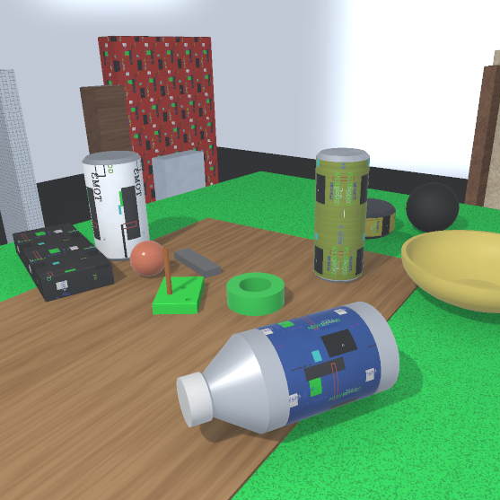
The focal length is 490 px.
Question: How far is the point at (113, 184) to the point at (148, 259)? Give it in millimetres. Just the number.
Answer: 100

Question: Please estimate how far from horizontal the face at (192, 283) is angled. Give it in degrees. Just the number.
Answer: 0

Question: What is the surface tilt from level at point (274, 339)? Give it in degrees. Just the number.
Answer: 12

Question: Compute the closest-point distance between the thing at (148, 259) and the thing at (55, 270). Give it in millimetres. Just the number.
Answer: 21

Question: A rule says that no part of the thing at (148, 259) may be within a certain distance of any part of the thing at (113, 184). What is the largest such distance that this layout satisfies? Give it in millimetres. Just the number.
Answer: 32

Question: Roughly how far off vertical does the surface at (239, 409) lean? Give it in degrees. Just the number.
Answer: 1

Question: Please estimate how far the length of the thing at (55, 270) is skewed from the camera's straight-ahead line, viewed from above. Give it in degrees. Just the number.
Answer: 33

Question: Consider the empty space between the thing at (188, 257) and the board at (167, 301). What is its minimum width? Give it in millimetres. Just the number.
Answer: 19

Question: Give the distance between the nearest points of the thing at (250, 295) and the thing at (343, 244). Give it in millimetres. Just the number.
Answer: 54

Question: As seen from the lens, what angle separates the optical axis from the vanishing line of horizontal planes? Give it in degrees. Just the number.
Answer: 22

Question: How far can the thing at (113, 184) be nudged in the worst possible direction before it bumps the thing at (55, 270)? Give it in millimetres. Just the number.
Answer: 8

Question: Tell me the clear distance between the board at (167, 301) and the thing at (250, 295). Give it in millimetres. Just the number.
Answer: 27

